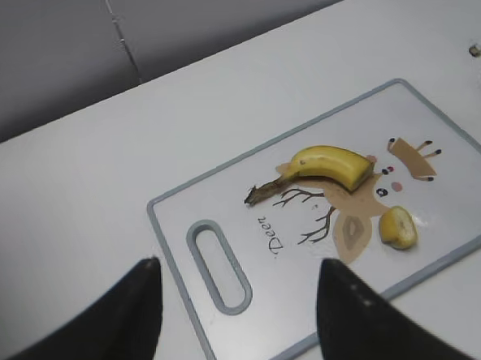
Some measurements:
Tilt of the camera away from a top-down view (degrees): 33
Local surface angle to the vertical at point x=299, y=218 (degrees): 89
